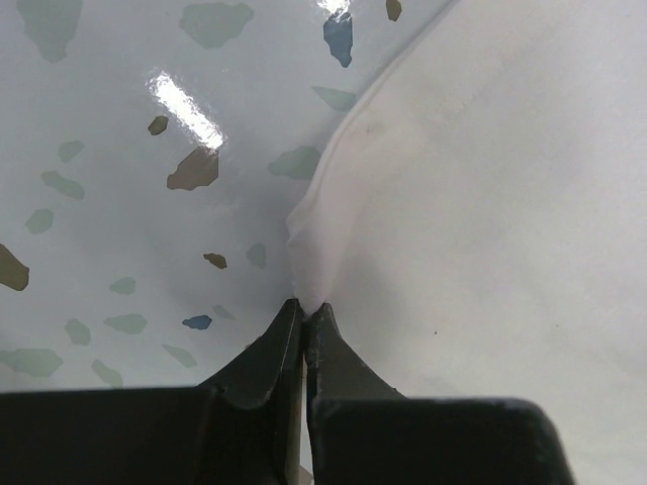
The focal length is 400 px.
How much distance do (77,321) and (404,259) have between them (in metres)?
0.128

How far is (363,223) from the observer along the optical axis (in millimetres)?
142

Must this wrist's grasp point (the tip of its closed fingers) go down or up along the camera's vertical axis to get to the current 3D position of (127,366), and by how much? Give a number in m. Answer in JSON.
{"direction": "down", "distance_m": 0.024}

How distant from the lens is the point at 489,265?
15.0 cm

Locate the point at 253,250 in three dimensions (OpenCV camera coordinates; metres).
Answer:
(-0.028, 0.002, 0.143)

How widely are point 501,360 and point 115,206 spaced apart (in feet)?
0.533

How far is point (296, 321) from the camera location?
0.395 feet

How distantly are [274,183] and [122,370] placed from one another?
3.94 inches

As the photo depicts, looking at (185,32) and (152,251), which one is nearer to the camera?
(185,32)

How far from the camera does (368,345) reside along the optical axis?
0.160m

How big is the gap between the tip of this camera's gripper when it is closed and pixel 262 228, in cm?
3.5

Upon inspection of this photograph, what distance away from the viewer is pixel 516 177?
13.8 cm

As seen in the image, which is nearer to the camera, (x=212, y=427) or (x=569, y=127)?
(x=212, y=427)

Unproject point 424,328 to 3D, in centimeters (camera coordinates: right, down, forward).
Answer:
(3.8, 3.4, 15.9)

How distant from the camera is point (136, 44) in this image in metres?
0.118

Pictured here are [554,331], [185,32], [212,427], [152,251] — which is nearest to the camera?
[212,427]

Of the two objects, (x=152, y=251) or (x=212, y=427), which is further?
(x=152, y=251)

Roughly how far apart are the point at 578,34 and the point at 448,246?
79 millimetres

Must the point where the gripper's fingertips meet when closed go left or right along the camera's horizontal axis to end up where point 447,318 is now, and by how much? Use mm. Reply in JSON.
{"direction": "right", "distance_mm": 55}

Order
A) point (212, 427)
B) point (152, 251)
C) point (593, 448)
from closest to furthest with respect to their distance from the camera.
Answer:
point (212, 427) → point (152, 251) → point (593, 448)

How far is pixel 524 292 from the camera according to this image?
0.155 meters

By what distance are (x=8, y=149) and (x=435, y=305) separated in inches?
6.24

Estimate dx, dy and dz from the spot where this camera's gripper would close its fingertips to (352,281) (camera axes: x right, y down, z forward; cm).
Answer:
(1.7, -1.1, 0.1)

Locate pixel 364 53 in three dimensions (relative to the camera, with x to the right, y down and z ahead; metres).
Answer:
(0.011, -0.060, 0.122)

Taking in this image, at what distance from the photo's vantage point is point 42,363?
15.6cm

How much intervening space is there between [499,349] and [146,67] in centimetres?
16.7

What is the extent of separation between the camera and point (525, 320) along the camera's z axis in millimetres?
160
